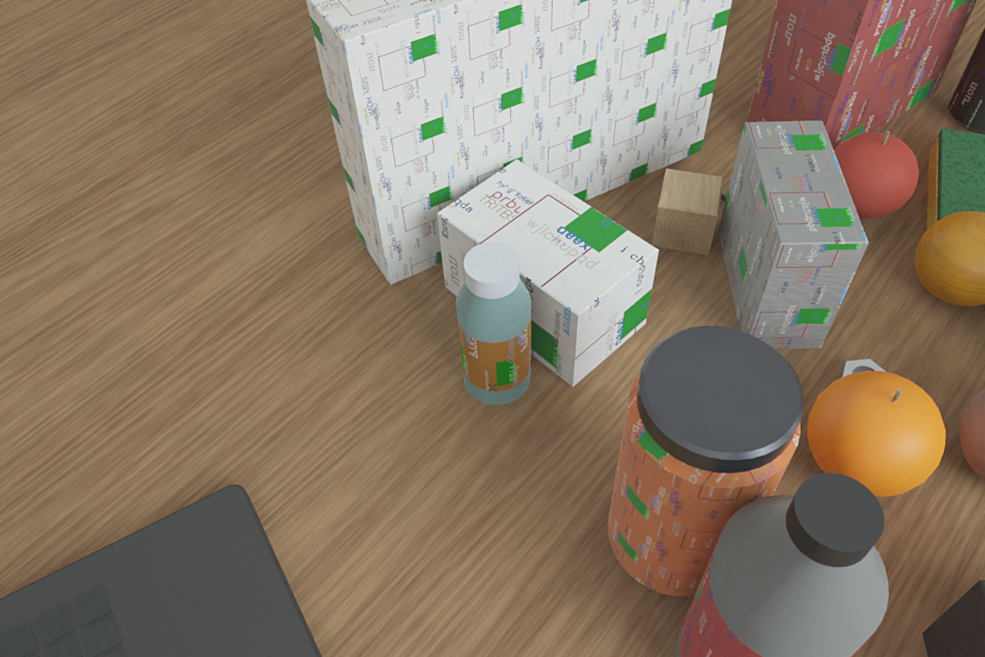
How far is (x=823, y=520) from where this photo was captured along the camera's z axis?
29.0 centimetres

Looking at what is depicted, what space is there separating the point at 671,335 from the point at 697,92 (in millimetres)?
308

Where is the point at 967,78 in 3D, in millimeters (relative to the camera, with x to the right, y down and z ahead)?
(369, -194, 653)

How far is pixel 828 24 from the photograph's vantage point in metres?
0.566

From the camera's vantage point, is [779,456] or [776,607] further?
[779,456]

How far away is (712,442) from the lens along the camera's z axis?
33.7 cm

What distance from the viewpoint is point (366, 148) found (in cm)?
49.6

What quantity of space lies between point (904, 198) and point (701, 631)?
0.367 meters

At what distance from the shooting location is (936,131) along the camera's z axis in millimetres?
674

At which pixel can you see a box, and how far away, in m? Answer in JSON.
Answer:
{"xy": [559, 265], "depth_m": 0.499}

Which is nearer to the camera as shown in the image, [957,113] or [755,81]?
[957,113]

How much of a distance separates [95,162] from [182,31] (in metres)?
0.190

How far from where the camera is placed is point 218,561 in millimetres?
454

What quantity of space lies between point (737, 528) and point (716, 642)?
56 millimetres

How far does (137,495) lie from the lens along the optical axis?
494mm

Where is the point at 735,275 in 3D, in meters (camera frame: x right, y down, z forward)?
(0.163, -0.035, 0.565)

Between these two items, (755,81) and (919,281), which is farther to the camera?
(755,81)

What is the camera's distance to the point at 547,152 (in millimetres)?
577
